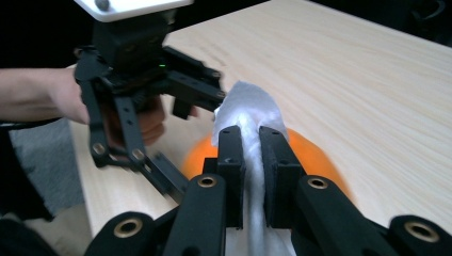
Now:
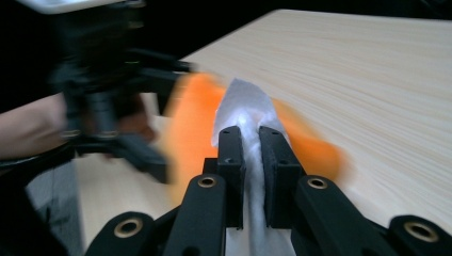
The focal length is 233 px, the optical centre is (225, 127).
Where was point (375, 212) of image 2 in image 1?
[356, 204]
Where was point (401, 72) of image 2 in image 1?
[394, 84]
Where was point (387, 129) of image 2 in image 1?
[375, 134]
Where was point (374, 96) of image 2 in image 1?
[368, 102]
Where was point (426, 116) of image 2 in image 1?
[409, 129]
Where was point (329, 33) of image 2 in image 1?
[335, 32]
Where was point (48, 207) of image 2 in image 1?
hidden
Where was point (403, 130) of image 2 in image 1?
[388, 138]
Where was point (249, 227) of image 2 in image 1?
moved
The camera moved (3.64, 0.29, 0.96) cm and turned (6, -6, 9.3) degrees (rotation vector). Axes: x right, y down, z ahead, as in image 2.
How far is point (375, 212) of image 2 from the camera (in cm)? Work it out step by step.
In image 1: (356, 204)
Lens distortion: small
Corrected for the turn = (356, 204) rotated by (-6, 6, -9.3) degrees = (411, 212)
Shift in x = 411 − 375 = 36 px
Pixels from centre = 411 − 225 = 186 px
Depth = (focal length × move right − pixels from centre × move ahead) / shift = (233 × 3.64 − 186 × 0.96) / 36 = (848.12 − 178.56) / 36 = 669.56 / 36 = 18.6 cm
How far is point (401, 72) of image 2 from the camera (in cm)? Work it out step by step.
In image 1: (394, 84)
Lens distortion: small
Corrected for the turn = (394, 84) rotated by (-6, 6, -9.3) degrees = (422, 76)
Shift in x = 422 − 401 = 21 px
Pixels from centre = 422 − 225 = 197 px
Depth = (focal length × move right − pixels from centre × move ahead) / shift = (233 × 3.64 − 197 × 0.96) / 21 = (848.12 − 189.12) / 21 = 659 / 21 = 31.4 cm
